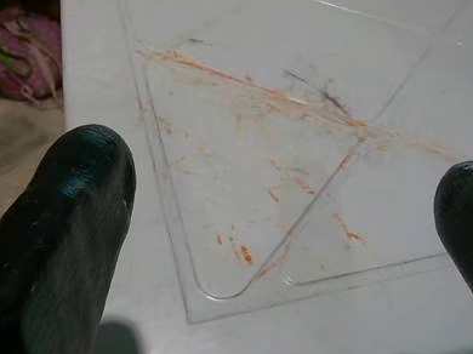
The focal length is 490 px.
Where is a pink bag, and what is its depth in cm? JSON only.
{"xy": [26, 73], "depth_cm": 114.1}
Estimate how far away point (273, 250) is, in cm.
16.4
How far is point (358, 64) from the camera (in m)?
0.261
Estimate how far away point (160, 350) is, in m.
0.136
